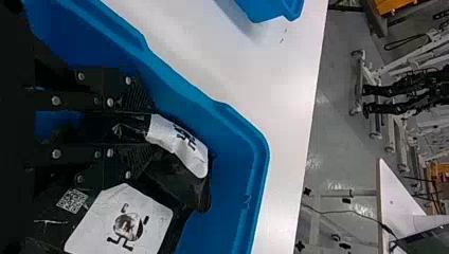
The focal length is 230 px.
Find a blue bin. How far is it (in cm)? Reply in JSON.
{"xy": [263, 10], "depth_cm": 35.8}
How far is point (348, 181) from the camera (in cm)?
236.8
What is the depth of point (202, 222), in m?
0.236
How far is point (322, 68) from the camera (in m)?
2.439
